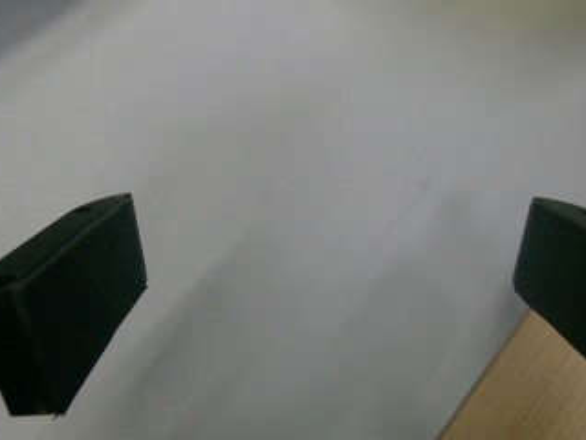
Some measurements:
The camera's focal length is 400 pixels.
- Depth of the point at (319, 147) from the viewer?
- 139 millimeters
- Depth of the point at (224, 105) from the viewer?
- 148 millimeters
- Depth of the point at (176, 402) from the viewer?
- 110 millimeters
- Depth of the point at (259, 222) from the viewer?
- 129 millimeters
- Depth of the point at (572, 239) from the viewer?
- 74 millimeters
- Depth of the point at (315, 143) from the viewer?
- 140 millimeters
